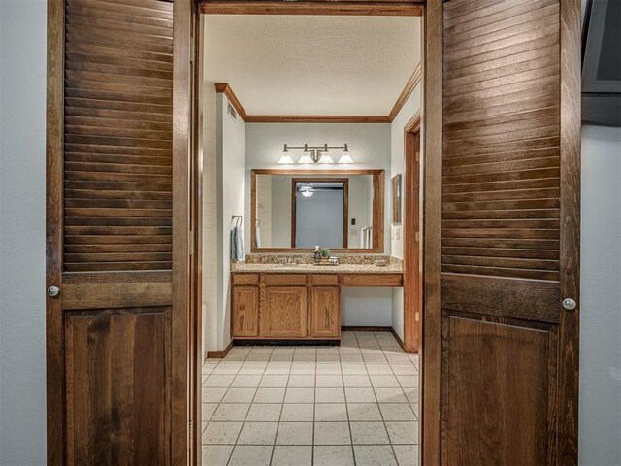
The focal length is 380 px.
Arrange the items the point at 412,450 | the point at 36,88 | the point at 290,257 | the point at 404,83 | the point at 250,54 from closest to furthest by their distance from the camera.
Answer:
the point at 36,88 → the point at 412,450 → the point at 250,54 → the point at 404,83 → the point at 290,257

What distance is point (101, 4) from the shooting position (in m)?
1.42

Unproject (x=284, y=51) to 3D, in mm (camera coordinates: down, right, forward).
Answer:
(-1349, -192, 2861)

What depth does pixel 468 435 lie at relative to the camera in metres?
1.43

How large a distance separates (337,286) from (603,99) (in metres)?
2.88

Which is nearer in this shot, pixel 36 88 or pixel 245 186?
pixel 36 88

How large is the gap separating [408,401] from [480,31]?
2.28 m

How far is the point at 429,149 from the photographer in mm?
1498

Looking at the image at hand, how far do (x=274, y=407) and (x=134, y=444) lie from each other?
4.07ft

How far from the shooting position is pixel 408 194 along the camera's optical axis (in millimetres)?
3777

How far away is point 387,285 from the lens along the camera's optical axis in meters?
3.94

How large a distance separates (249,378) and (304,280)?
1.14 m

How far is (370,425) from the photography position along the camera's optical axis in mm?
2324

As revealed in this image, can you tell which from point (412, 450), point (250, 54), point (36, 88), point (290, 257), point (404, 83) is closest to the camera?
point (36, 88)

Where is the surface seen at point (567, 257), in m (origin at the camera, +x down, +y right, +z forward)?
(0.08, 0.86, 1.29)

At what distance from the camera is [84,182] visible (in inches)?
55.9

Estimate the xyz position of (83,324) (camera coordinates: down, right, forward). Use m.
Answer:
(0.34, -0.84, 1.43)

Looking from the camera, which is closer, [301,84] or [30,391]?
[30,391]

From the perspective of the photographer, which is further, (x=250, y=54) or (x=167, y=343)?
(x=250, y=54)

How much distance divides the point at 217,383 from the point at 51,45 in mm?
2454

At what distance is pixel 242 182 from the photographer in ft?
14.5

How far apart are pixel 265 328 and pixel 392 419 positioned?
1.80m

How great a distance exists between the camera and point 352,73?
10.6ft
